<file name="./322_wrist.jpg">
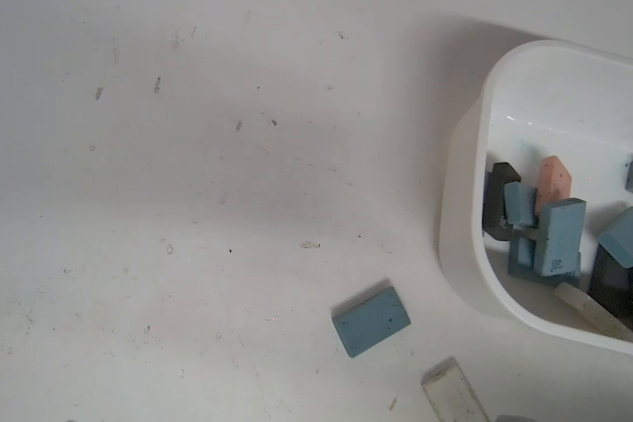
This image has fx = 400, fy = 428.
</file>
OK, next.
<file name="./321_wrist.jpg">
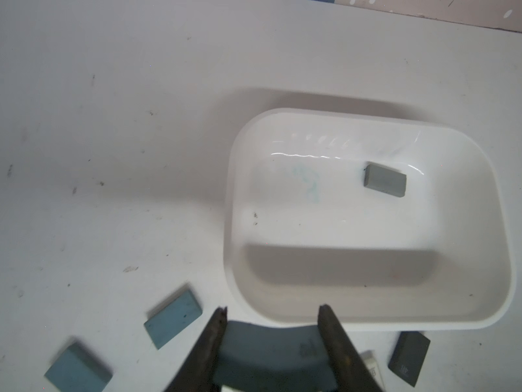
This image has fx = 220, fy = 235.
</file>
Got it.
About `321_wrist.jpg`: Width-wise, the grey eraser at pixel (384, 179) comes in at 0.029 metres.
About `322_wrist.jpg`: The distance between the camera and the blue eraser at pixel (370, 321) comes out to 0.249 metres.
